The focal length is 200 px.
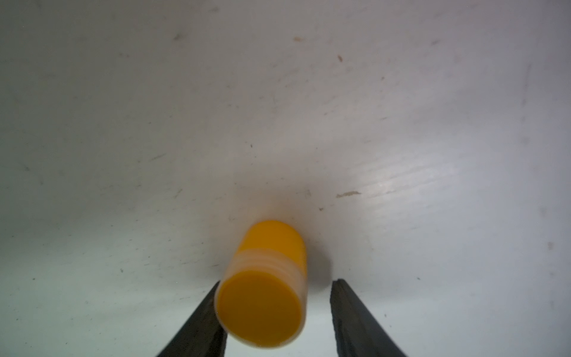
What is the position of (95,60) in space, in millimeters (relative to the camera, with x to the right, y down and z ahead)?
(-79, -46, 85)

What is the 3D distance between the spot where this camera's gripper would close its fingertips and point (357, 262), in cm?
3.9

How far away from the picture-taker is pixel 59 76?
89 mm

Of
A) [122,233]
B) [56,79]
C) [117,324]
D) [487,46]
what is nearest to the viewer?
[487,46]

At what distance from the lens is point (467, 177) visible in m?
0.078

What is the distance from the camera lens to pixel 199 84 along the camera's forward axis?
8.2 centimetres

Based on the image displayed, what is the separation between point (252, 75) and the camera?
0.078m

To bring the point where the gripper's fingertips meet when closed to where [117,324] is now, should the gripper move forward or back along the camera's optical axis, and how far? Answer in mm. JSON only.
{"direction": "forward", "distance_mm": 38}

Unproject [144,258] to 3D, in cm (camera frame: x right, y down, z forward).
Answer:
(-7.9, 4.4, 11.4)

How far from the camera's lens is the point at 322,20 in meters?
0.070

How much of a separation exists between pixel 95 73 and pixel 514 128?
16.6 cm

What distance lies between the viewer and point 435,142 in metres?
0.076

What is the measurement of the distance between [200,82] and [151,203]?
6.3 cm

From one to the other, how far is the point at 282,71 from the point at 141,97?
0.062 meters

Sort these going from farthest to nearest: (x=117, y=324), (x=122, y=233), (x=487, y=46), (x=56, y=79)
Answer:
(x=117, y=324), (x=122, y=233), (x=56, y=79), (x=487, y=46)

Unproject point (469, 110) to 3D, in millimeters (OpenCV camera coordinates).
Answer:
(67, -22, 72)

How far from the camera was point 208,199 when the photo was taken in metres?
0.098

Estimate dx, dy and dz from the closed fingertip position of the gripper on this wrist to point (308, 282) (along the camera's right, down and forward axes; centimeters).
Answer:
(1.4, 0.2, 1.0)

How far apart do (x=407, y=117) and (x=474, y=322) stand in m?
0.101

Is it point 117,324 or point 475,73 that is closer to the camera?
point 475,73

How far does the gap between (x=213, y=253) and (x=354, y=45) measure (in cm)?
10.9

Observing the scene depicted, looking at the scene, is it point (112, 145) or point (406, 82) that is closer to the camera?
point (406, 82)

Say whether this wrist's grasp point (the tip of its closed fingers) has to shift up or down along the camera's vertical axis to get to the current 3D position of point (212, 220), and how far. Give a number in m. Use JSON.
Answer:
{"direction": "up", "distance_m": 0.030}

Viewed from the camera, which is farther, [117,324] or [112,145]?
[117,324]

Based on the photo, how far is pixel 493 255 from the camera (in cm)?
8.6

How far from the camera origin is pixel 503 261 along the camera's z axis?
0.282 feet

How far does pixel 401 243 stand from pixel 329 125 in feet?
0.198
